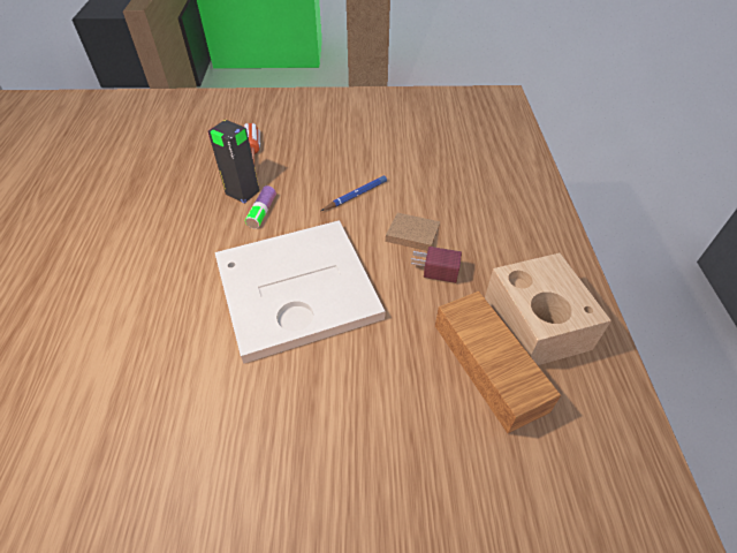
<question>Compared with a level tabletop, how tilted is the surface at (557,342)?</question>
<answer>90 deg</answer>
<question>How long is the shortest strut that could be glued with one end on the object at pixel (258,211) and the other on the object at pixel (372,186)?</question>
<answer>7.2 cm</answer>
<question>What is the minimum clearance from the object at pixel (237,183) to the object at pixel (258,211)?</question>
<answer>1.1 cm</answer>
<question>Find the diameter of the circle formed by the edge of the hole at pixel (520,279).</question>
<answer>2.7 cm</answer>
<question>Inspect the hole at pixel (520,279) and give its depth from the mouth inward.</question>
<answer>1.4 cm</answer>
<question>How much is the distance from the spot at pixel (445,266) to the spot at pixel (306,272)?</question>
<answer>17.2 cm</answer>
